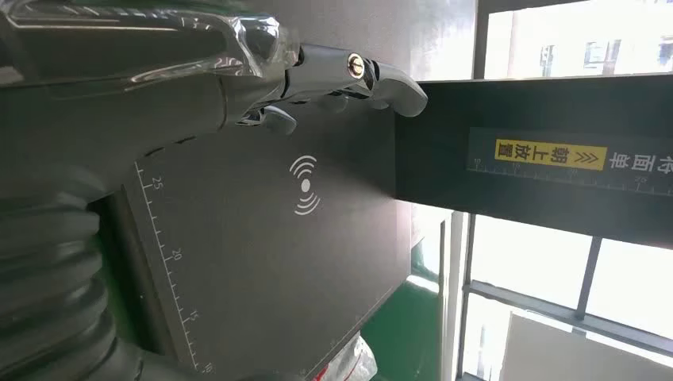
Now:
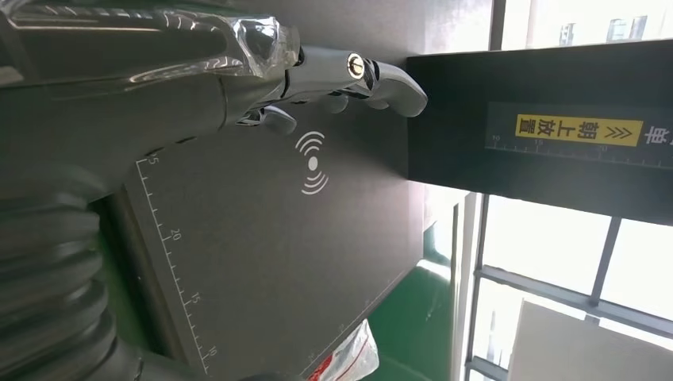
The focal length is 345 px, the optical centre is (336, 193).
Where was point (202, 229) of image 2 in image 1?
[201, 249]
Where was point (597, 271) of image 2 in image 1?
[582, 284]
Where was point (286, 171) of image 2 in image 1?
[280, 193]
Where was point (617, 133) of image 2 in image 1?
[585, 158]
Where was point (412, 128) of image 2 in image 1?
[399, 147]
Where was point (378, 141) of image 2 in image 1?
[367, 163]
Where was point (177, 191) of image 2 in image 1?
[179, 214]
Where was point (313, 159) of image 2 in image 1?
[306, 181]
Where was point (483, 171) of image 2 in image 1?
[466, 191]
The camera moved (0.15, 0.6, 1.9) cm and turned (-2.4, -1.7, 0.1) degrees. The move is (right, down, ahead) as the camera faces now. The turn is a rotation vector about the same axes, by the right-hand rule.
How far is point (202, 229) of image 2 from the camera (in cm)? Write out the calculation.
Same point in image 1: (201, 249)
Lens distortion: small
Corrected for the turn = (201, 249) rotated by (2.4, 1.7, -0.1) degrees = (214, 234)
Parallax in x = 214 - 202 = 12 px
Pixels from centre = 214 - 336 = -122 px
Depth = (focal length * move right - pixels from centre * move ahead) / parallax = (345 * 0.15 - (-122) * 1.9) / 12 = (51.75 - (-231.8)) / 12 = 283.55 / 12 = 23.6 cm
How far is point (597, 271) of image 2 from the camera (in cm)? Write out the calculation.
Same point in image 1: (582, 284)
Lens distortion: small
Corrected for the turn = (582, 284) rotated by (2.4, 1.7, -0.1) degrees = (595, 270)
Parallax in x = 595 - 597 = -2 px, too small to triangulate
Depth: about 270.2 cm
